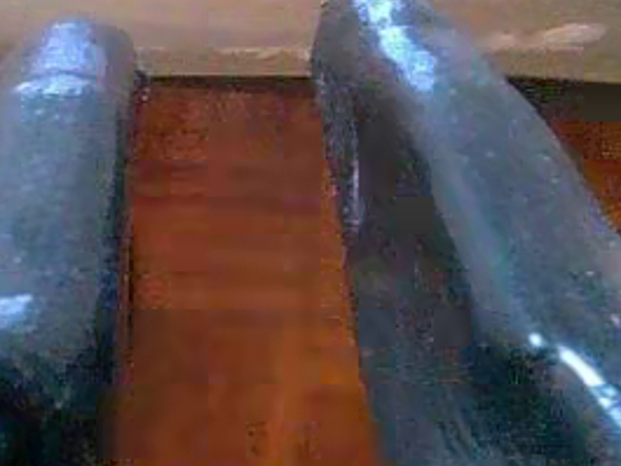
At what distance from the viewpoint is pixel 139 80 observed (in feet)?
0.28

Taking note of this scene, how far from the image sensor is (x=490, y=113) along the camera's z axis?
73 millimetres

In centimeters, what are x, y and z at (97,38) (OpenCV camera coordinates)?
(-2.0, -1.8, 8.3)

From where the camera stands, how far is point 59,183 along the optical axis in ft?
0.21

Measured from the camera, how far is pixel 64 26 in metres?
0.09

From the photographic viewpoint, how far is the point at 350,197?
8.3 cm

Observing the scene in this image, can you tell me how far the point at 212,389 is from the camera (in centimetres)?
70.1

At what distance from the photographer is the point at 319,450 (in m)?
0.72

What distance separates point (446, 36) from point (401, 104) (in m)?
0.01

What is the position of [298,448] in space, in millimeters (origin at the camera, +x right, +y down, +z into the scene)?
(-11, 157, 721)

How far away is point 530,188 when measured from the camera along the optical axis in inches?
2.70

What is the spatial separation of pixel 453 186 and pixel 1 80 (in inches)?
1.54

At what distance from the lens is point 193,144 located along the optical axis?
65.7 centimetres

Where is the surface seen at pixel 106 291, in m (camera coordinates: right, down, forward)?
(-0.013, 0.004, 0.061)
